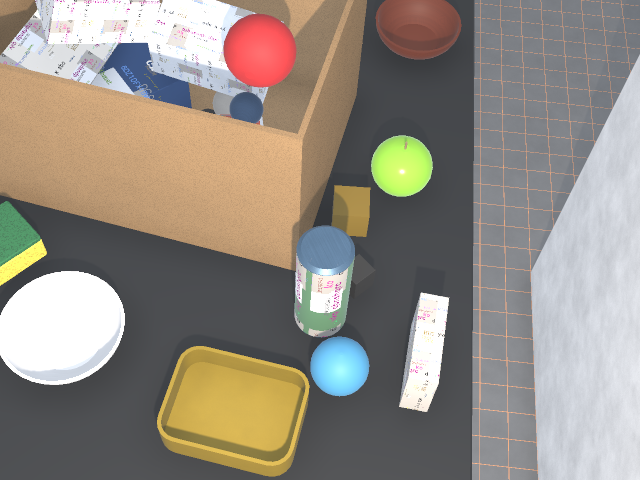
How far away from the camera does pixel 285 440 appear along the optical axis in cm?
79.6

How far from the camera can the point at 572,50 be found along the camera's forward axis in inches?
81.48

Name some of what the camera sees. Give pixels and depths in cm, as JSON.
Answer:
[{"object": "bowl", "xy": [61, 327], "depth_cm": 84.8}, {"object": "block", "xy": [361, 276], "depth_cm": 86.1}]

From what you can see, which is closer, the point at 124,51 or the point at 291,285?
the point at 291,285

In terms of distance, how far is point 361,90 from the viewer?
104.0 centimetres

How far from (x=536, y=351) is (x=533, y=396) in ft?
0.283

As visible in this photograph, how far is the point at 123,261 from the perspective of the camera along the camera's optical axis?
89.7 centimetres

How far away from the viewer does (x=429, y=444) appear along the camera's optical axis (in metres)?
0.803

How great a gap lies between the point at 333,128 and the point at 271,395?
287 millimetres

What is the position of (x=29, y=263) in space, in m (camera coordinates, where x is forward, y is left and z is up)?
(0.884, 0.304, -0.025)

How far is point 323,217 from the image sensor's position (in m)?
0.937

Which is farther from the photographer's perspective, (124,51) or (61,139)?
(124,51)

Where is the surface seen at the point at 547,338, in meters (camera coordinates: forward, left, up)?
(1.537, -0.414, -0.179)

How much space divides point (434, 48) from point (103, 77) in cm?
41.5

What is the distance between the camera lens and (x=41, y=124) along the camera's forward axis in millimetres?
798

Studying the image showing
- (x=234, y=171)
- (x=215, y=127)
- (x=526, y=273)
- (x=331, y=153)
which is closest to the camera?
(x=215, y=127)

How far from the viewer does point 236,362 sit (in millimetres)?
817

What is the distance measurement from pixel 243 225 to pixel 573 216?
79.2 centimetres
